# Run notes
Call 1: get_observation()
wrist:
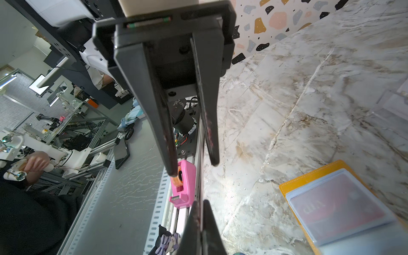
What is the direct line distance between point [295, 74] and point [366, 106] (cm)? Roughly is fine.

16 centimetres

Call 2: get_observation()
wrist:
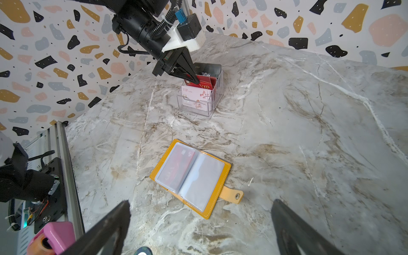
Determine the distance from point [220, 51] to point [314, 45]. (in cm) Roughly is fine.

29 centimetres

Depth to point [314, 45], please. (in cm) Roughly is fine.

42 centimetres

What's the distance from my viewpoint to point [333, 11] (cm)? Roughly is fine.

35 centimetres

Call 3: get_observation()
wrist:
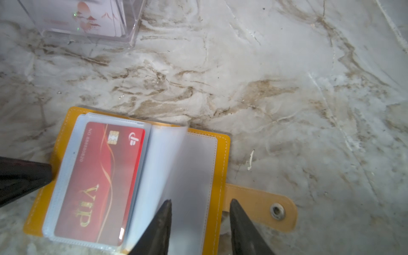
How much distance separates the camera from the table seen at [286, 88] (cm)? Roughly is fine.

16 centimetres

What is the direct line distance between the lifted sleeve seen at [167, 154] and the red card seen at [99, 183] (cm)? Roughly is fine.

6 centimetres

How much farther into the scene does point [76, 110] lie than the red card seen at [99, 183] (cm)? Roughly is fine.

2 centimetres

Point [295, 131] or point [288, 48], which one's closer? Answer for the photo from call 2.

point [295, 131]

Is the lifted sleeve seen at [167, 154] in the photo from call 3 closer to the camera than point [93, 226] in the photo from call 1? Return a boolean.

true

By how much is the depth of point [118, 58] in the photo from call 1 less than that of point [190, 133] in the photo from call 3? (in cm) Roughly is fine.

5 centimetres

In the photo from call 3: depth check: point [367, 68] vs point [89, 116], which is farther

point [367, 68]

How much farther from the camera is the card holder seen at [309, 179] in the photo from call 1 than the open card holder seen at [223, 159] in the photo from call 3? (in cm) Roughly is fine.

10 centimetres

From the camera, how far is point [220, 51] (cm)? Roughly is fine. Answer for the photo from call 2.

54 centimetres

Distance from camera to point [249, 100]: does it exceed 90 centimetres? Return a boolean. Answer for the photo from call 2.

false

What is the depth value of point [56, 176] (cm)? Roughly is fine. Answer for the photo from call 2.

39 centimetres

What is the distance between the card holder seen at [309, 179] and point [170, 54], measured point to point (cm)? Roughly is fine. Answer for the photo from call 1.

27 centimetres

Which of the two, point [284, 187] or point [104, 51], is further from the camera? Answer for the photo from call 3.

point [104, 51]

